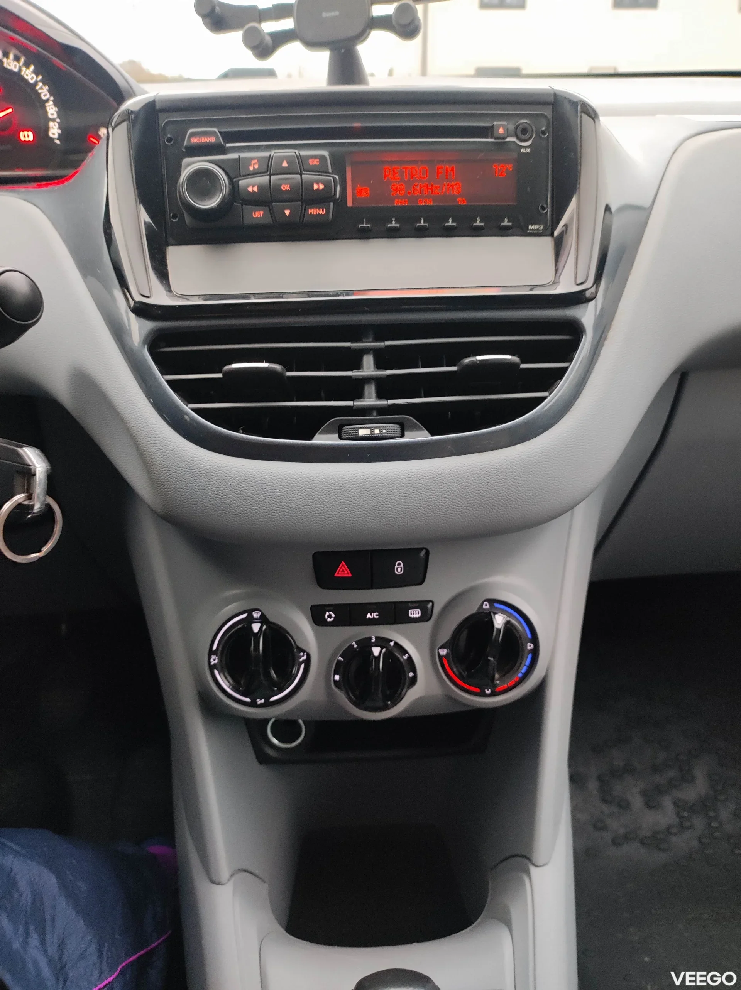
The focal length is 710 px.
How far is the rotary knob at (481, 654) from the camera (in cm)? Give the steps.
Edge pixels: (524, 616), (456, 686)
Physical size ≈ 5.4 cm
Apparent size = √((524 − 456)² + (686 − 616)²) = 98 px
Distance from the camera = focal length × physical size ÷ apparent size = 710 × 5.4 ÷ 98 = 39.1 cm
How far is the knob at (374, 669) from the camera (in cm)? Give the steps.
Edge pixels: (333, 674), (415, 674)
Physical size ≈ 4.6 cm
Apparent size = 415 − 333 = 82 px
Distance from the camera = focal length × physical size ÷ apparent size = 710 × 4.6 ÷ 82 = 39.8 cm
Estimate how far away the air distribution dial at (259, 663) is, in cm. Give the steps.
Edge pixels: (224, 623), (293, 693)
Physical size ≈ 5.5 cm
Apparent size = √((293 − 224)² + (693 − 623)²) = 98 px
Distance from the camera = focal length × physical size ÷ apparent size = 710 × 5.5 ÷ 98 = 39.8 cm
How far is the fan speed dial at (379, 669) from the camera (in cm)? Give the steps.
Edge pixels: (333, 673), (415, 673)
Physical size ≈ 4.6 cm
Apparent size = 415 − 333 = 82 px
Distance from the camera = focal length × physical size ÷ apparent size = 710 × 4.6 ÷ 82 = 39.8 cm
